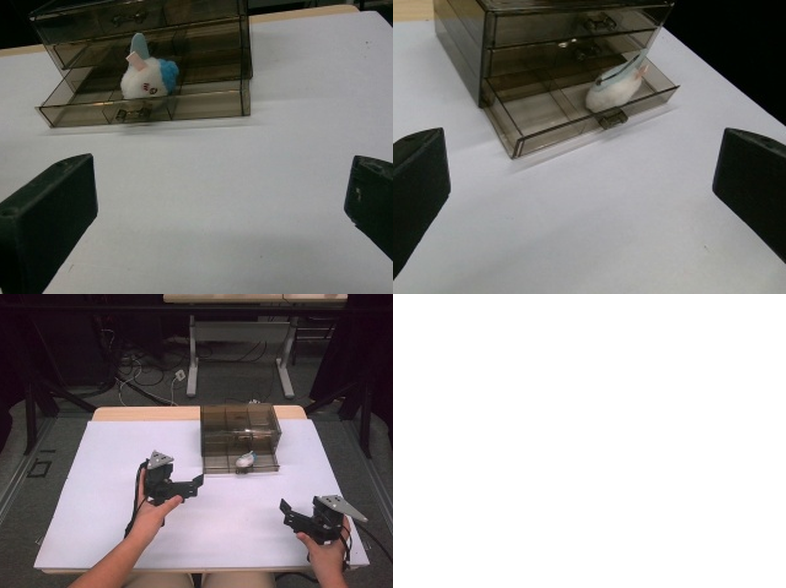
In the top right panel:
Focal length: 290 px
Q: Work out how long the toy at pixel (615, 84) is. [cm] Roughly is fine. Tell me briefly.
A: Probably 7 cm.
